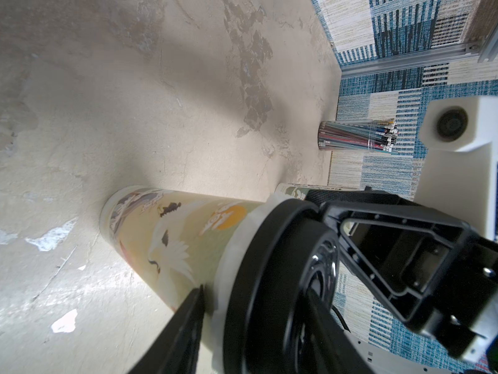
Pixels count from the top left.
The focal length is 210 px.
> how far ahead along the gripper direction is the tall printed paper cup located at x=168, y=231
about 2.8 centimetres
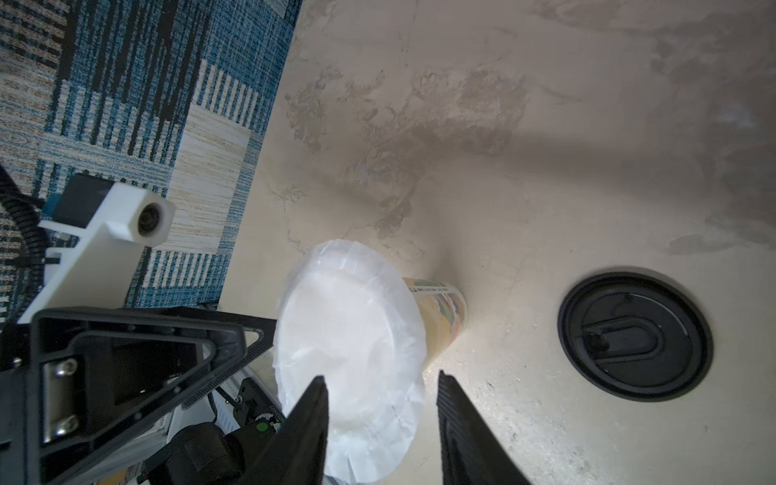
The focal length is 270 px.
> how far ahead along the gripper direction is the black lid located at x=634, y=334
about 9.1 centimetres
